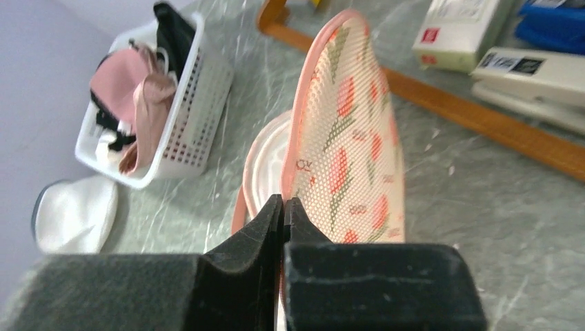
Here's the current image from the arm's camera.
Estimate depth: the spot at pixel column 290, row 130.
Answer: 0.170 metres
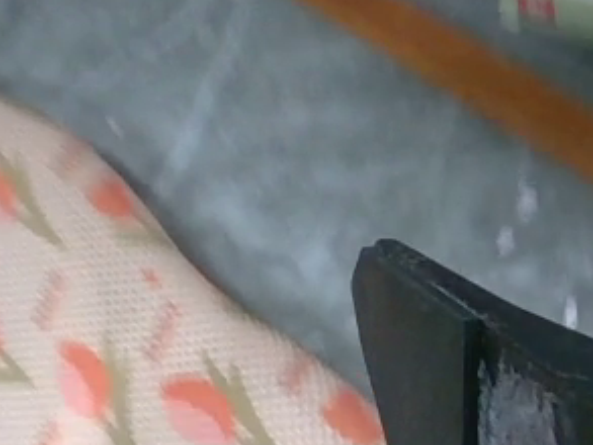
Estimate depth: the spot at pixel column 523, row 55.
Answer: 0.326 metres
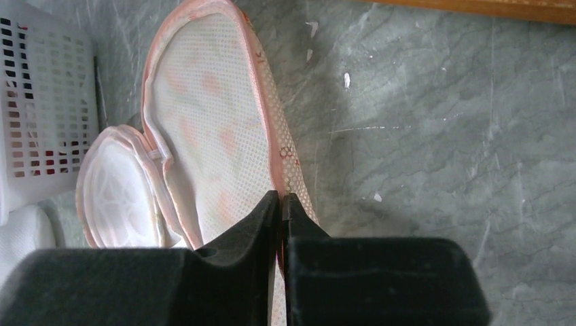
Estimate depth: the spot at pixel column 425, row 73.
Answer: 0.139 metres
